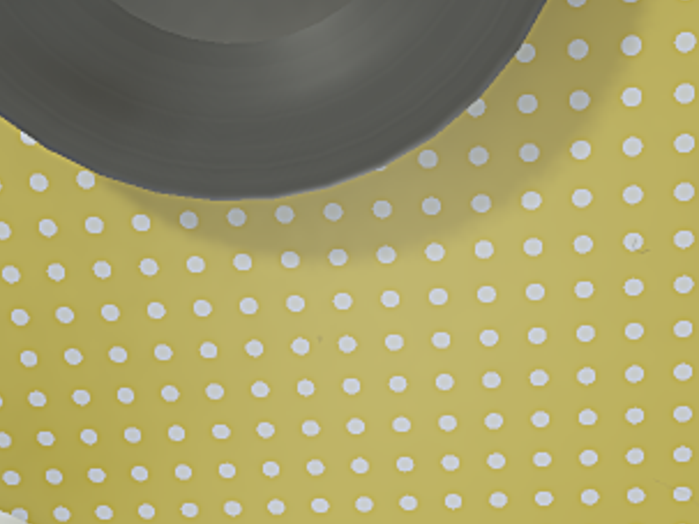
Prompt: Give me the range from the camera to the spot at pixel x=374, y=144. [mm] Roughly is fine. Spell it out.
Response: Three hundred four millimetres.

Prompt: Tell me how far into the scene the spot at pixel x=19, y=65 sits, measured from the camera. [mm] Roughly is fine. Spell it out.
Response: Three hundred eight millimetres.

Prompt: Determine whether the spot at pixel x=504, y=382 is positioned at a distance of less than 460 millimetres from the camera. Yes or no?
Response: Yes.

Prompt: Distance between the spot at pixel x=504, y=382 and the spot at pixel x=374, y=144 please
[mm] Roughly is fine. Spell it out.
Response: Eighty-eight millimetres.

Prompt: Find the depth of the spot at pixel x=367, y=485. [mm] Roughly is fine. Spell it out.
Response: Three hundred sixty-six millimetres.

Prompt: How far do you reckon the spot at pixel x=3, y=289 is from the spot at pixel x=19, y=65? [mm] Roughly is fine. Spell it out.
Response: Seventy-five millimetres.

